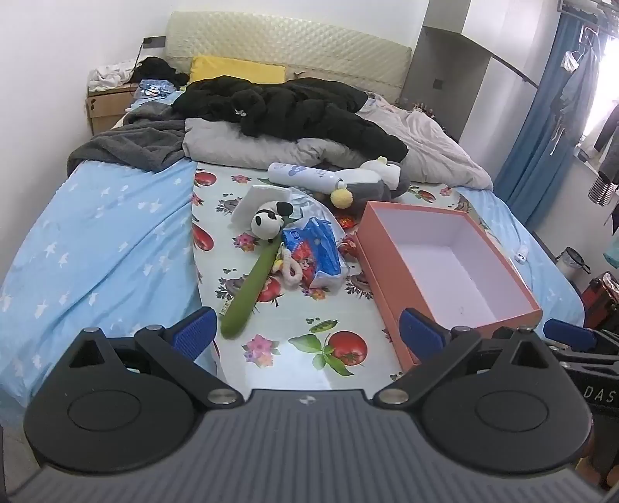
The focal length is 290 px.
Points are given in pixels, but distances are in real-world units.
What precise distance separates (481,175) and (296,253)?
112.5cm

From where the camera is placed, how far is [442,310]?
0.581m

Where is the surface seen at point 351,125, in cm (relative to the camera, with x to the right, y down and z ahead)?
(13.9, -39.0, 89.1)

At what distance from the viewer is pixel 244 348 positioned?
0.445 metres

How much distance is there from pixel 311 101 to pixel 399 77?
157.3 centimetres

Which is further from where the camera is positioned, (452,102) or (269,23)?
(452,102)

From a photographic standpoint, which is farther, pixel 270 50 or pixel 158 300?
pixel 270 50

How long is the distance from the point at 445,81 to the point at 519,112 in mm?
765

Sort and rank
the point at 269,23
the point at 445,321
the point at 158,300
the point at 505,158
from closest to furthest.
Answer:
the point at 158,300, the point at 445,321, the point at 269,23, the point at 505,158

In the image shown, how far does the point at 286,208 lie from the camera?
0.637 meters

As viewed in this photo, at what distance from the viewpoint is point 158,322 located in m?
0.432

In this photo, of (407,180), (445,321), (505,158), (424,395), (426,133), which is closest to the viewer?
(424,395)

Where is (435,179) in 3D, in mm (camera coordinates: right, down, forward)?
(507, -261, 1065)

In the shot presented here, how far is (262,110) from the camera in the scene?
33.90 inches

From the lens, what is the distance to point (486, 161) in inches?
88.44

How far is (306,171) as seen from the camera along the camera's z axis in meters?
0.750

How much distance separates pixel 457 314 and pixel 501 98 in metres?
2.253

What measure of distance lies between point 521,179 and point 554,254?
30.88 inches

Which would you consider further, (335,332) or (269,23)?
(269,23)

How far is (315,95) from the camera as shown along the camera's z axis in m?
1.030

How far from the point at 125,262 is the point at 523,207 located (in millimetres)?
2918

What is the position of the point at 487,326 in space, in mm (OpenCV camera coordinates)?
(294, 135, 401)

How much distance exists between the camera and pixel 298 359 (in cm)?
44.9
